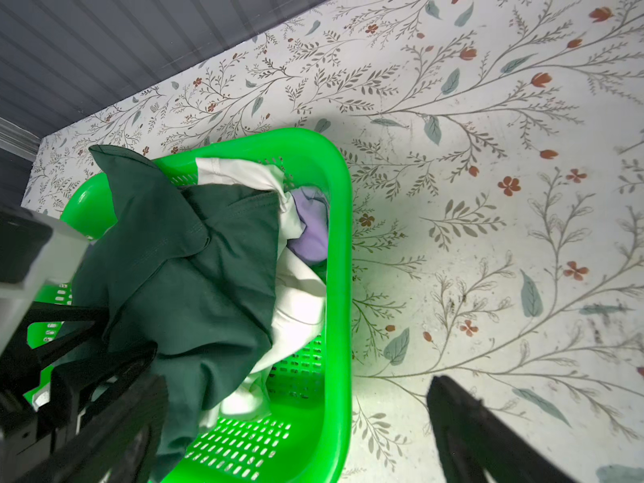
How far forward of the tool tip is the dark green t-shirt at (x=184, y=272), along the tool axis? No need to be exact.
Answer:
5 inches.
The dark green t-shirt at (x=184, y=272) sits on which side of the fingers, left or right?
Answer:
My answer: left.
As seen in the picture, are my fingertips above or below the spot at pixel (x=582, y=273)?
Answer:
In the picture, the fingertips are below the spot at pixel (x=582, y=273).
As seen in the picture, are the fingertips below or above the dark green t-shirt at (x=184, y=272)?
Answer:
In the picture, the fingertips are below the dark green t-shirt at (x=184, y=272).
